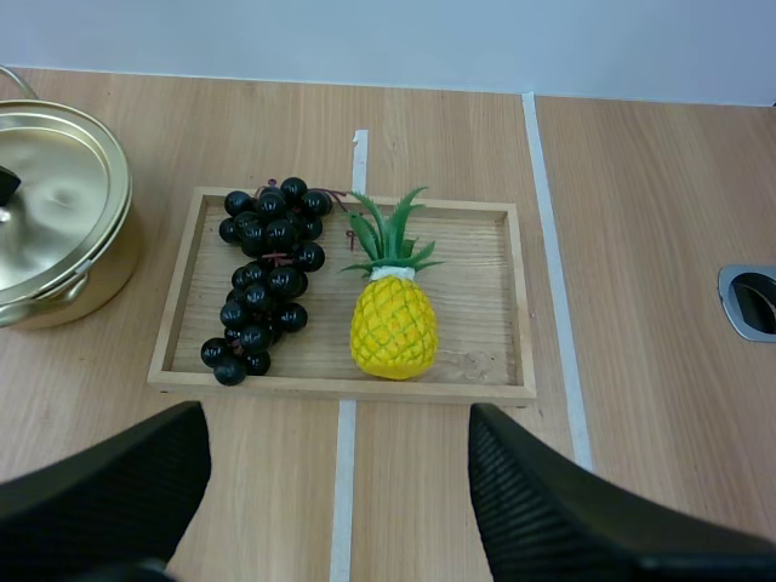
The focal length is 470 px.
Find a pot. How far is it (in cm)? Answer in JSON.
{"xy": [68, 223], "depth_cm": 30.2}
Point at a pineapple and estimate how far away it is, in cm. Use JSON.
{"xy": [394, 340], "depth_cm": 28.7}
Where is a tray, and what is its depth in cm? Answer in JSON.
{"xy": [475, 291], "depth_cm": 36.7}
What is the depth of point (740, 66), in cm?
44.1
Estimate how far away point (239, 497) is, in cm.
30.6
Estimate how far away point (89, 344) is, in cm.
34.3
